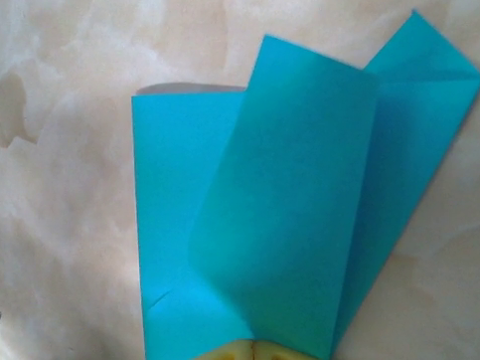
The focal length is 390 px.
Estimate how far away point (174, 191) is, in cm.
9.9
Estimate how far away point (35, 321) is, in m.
0.173
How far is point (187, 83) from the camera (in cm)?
9.2
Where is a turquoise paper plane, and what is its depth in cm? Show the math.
Position in the image: (280, 188)
Edges: (297, 46), (327, 358)
Span in pixels = √((327 − 297)² + (358 − 46)²) = 313 px
Real span ≈ 6.1 cm
Distance = focal length × real span / span in pixels = 390 × 6.1 / 313 = 7.6 cm
